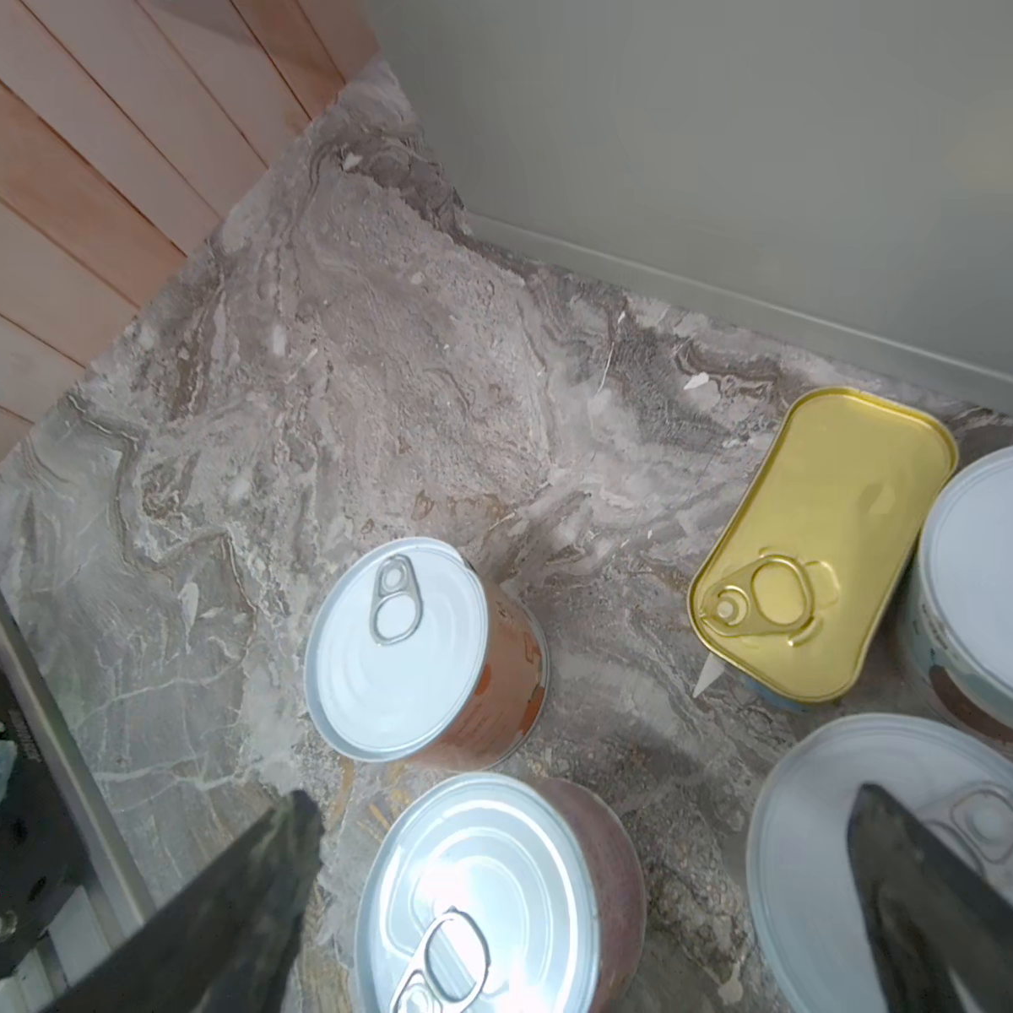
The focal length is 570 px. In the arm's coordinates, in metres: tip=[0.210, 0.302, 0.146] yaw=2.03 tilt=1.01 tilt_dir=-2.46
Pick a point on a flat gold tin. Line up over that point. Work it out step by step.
Flat gold tin: at (825, 543)
Where the gripper would land: (691, 821)
Error right in the picture ~ 0.059 m
Error up in the picture ~ 0.075 m
Picture right, in the arm's axes = (cos(yaw), sin(yaw)) = (cos(2.03), sin(2.03)) = (-0.443, 0.896)
Picture up, in the arm's axes = (-sin(yaw), cos(yaw)) = (-0.896, -0.443)
Move = error right * picture right + error up * picture up = 0.059 * (-0.443, 0.896) + 0.075 * (-0.896, -0.443) = (-0.093, 0.020) m
Target = tip + move = (0.210, 0.302) + (-0.093, 0.020) = (0.117, 0.322) m
Distance to move = sqrt((-0.093)**2 + 0.020**2) = 0.095 m
Lined up before the move (within 0.02 m)? 0.095 >= 0.02, so no
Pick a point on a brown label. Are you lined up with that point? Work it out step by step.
Brown label: at (614, 882)
Where the gripper would land: (691, 821)
Error right in the picture ~ -0.018 m
Error up in the picture ~ -0.014 m
Picture right, in the arm's axes = (cos(yaw), sin(yaw)) = (cos(2.03), sin(2.03)) = (-0.443, 0.896)
Picture up, in the arm's axes = (-sin(yaw), cos(yaw)) = (-0.896, -0.443)
Move = error right * picture right + error up * picture up = -0.018 * (-0.443, 0.896) + (-0.014) * (-0.896, -0.443) = (0.021, -0.010) m
Target = tip + move = (0.210, 0.302) + (0.021, -0.010) = (0.231, 0.292) m
Distance to move = sqrt(0.021**2 + (-0.010)**2) = 0.023 m
Lined up (within 0.02 m)? 0.023 >= 0.02, so no
